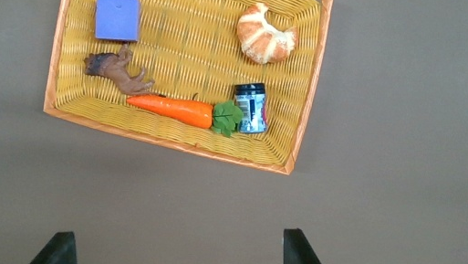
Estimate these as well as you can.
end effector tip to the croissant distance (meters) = 0.431
